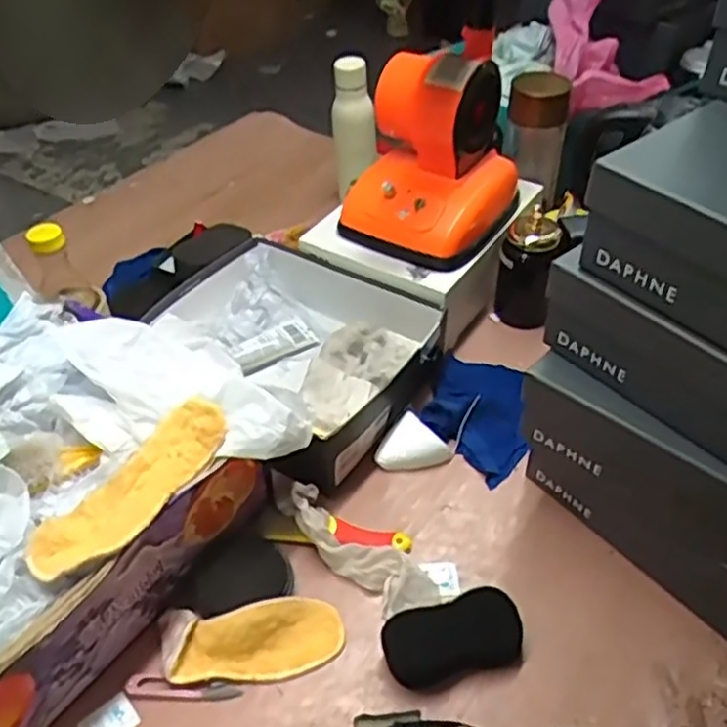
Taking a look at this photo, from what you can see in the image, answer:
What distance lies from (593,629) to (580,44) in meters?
0.745

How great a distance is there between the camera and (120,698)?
0.653m

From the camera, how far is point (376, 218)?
0.920m

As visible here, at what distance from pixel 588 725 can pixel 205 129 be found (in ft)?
7.784

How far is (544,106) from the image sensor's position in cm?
109.1

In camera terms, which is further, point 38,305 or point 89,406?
point 38,305

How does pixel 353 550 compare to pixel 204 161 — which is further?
pixel 204 161

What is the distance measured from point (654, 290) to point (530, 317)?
0.417 metres

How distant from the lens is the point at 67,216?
4.003 ft

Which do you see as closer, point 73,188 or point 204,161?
point 204,161

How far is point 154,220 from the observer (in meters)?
1.268

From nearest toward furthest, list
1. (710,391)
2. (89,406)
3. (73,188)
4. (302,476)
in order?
(710,391) < (89,406) < (302,476) < (73,188)

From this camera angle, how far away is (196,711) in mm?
642

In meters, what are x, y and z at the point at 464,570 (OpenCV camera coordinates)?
(0.102, 0.209, 0.742)

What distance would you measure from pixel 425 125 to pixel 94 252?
656 millimetres

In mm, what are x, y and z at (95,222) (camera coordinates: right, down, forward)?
(-451, -237, 1235)

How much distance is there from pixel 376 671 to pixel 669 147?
52.5 cm

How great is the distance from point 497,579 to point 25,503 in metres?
0.446

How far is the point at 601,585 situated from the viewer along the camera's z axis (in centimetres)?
72.9

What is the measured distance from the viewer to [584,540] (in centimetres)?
77.0

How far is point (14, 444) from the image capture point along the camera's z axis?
67.9 cm

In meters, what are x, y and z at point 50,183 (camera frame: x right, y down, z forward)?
(-1.031, -0.593, 2.417)

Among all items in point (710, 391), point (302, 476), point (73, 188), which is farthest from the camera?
point (73, 188)
